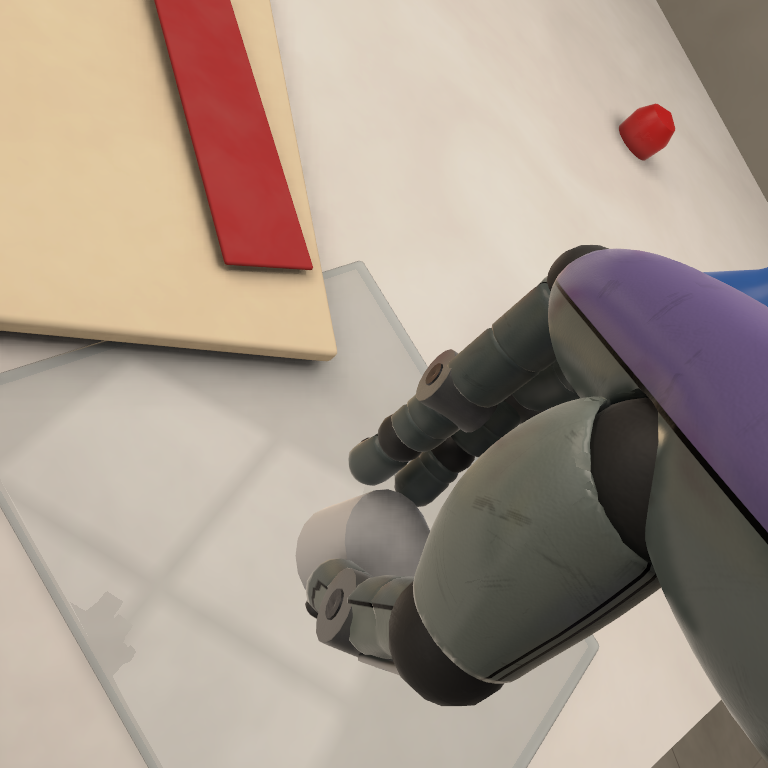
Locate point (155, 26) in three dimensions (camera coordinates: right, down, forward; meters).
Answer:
(-0.176, -0.276, 0.473)

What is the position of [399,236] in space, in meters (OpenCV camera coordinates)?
(0.015, -0.139, 0.580)

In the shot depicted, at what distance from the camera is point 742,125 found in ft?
7.311

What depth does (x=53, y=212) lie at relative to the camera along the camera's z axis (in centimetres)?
36.1

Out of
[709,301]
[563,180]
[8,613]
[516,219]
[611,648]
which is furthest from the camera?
[563,180]

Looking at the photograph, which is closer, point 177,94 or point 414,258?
point 177,94

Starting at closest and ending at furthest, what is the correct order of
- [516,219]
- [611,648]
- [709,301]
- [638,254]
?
1. [709,301]
2. [638,254]
3. [611,648]
4. [516,219]

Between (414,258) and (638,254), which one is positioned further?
(414,258)

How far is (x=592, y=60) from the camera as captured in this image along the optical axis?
111.1cm

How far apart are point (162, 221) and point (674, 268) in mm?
368

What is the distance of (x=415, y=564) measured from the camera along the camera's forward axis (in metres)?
0.169

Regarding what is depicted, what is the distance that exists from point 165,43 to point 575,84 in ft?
2.498

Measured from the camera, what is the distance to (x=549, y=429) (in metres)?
0.085

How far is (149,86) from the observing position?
0.444m

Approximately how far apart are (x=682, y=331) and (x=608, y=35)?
1400mm

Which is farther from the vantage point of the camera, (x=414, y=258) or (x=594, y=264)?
(x=414, y=258)

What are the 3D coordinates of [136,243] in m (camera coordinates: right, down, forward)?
(-0.155, -0.088, 0.384)

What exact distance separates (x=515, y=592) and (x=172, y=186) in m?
0.406

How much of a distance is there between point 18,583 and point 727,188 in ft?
4.693

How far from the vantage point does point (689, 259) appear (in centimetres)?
99.7

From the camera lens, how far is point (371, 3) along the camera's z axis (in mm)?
726

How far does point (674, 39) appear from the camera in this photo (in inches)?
60.87

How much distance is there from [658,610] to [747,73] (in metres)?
2.343
